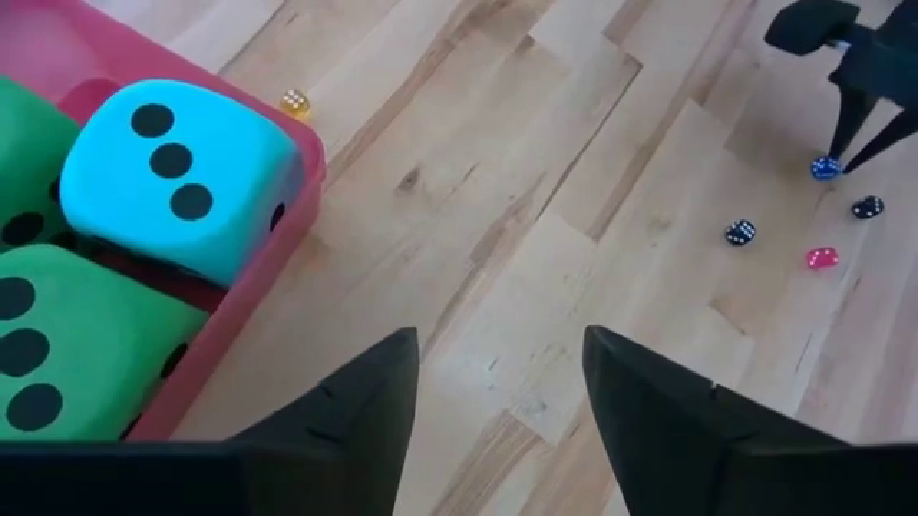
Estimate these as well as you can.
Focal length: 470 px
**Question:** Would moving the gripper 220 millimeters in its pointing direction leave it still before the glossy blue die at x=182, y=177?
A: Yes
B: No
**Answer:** B

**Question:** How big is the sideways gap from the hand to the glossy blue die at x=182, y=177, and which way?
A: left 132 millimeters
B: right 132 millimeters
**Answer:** A

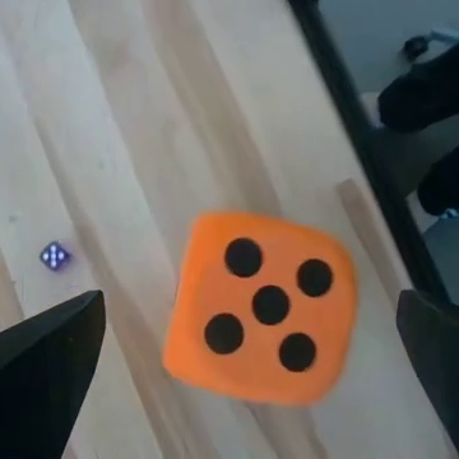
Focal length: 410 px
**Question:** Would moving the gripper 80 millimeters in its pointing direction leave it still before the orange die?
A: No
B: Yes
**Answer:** A

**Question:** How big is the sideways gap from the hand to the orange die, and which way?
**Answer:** right 8 millimeters

